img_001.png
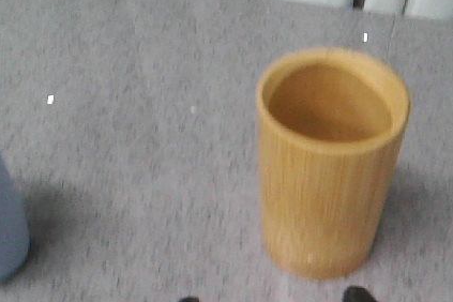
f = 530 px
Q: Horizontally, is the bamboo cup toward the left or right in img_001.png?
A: Right.
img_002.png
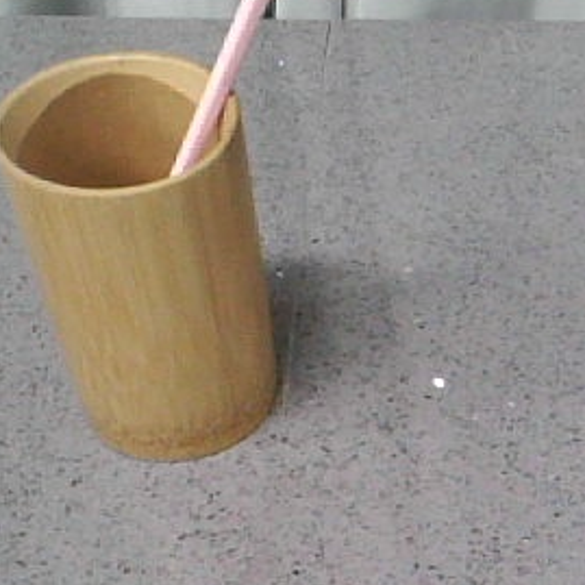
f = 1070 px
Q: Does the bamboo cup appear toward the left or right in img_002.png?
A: Left.
